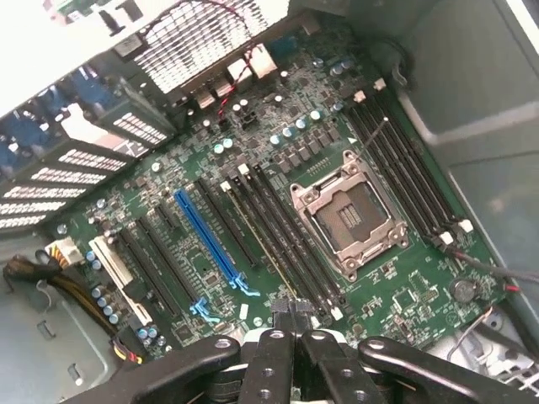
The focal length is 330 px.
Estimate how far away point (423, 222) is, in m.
0.301
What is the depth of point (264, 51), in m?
0.265
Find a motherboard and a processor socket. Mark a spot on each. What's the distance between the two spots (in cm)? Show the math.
Motherboard: pixel (304, 189), depth ≈ 29.5 cm
Processor socket: pixel (347, 209), depth ≈ 29.8 cm
Gap across the image ≈ 4.3 cm
Depth gap = 29.8 − 29.5 = 0.3 cm
Distance = √(gap across the image² + depth gap²) = √(4.3² + 0.3²) = 4.3 cm
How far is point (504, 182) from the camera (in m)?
0.238
